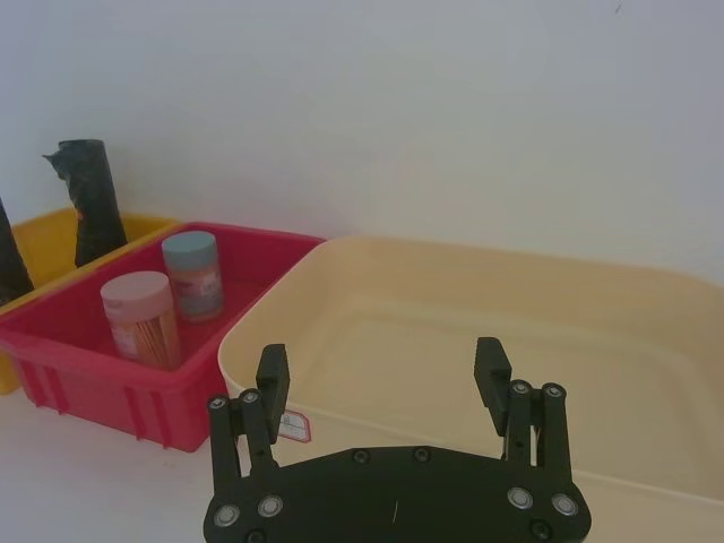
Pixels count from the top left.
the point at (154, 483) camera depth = 29 centimetres
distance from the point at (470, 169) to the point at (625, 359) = 21 centimetres
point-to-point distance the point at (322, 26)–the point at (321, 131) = 9 centimetres
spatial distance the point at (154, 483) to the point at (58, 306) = 17 centimetres
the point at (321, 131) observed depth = 43 centimetres
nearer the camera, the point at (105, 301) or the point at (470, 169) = the point at (105, 301)
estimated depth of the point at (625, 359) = 38 centimetres
